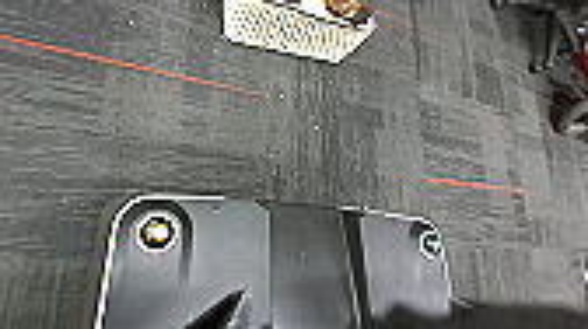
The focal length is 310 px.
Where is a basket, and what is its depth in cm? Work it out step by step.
Pixel: (292, 29)
Opposite edges: (225, 31), (372, 31)
Size in the image = 372 - 225 = 147 px
Actual size ≈ 40.5 cm
Distance = focal length · actual size / size in the image = 310 · 40.5 / 147 = 85.4 cm
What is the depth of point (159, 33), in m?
0.770
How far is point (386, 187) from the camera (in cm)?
103.8
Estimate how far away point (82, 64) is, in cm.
67.5
